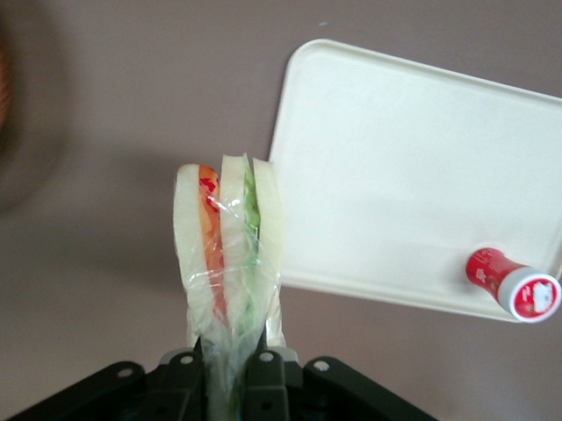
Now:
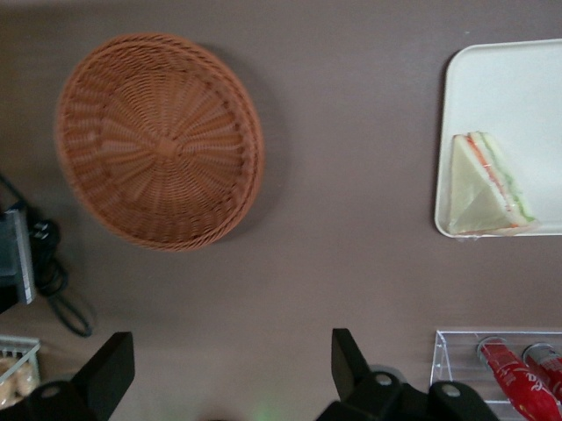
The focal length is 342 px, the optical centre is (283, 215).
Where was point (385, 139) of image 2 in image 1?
[202, 135]
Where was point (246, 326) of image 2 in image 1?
out of view
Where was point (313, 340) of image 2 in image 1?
hidden
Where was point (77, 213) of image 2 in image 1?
out of view
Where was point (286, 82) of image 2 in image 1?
[72, 18]
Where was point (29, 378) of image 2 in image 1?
out of view
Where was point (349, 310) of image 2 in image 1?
[133, 354]
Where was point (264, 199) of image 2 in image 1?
[25, 179]
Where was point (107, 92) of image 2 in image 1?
out of view
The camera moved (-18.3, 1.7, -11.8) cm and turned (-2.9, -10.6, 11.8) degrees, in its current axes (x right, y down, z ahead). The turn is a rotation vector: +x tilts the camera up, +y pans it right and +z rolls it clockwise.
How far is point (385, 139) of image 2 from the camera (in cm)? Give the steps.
Match in image 1: (202, 135)
Lens distortion: small
With the camera's turn undone = (202, 135) rotated by (2.9, 10.6, -11.8) degrees = (250, 131)
Parallax in x = 250 - 385 = -135 px
Pixels from centre = 250 - 283 = -33 px
Depth = (focal length * move right - pixels from centre * move ahead) / parallax = (342 * (-18.3) - (-33) * (-11.8)) / (-135) = (-6258.6 - 389.4) / (-135) = -6648 / (-135) = 49.2 cm
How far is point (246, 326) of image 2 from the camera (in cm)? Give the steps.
Match in image 1: out of view, so can't triangulate
Estimated depth: about 60.3 cm
